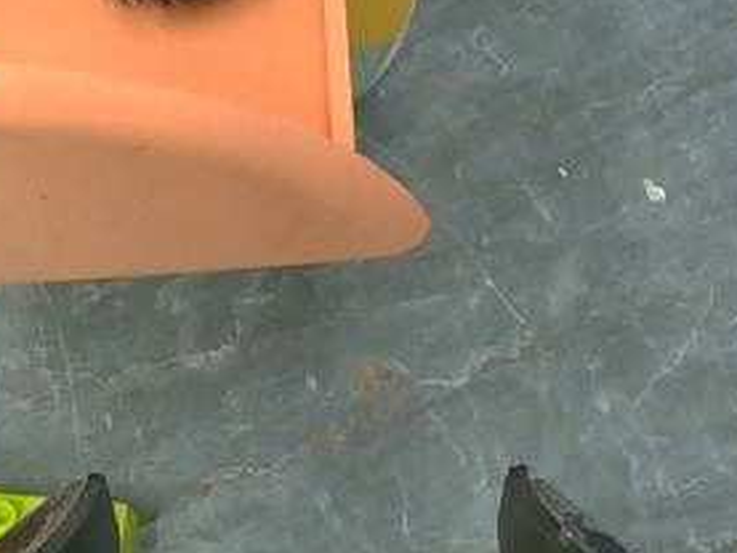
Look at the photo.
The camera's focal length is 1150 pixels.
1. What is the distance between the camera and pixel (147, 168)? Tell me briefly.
7.7 inches from the camera.
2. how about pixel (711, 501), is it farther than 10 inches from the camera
Yep.
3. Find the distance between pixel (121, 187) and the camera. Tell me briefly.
7.9 inches or so.
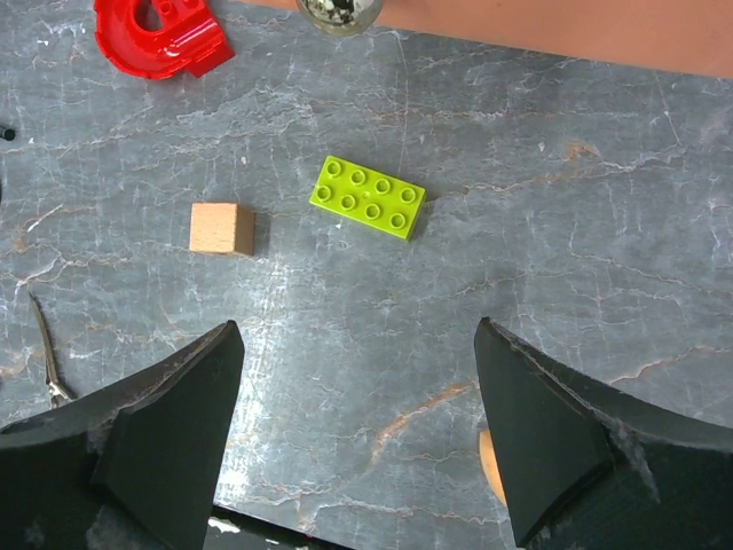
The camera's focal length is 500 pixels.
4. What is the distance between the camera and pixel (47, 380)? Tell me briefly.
13.5 inches from the camera.
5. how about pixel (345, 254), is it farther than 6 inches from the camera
Yep.
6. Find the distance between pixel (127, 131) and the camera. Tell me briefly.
13.7 inches or so.
